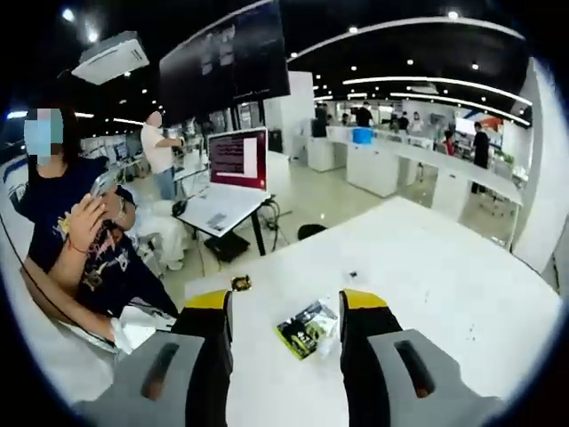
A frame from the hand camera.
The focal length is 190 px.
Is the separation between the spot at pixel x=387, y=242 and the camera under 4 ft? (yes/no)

yes

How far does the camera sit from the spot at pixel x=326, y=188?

9.9 ft

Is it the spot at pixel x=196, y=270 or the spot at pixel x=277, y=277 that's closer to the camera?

the spot at pixel x=277, y=277

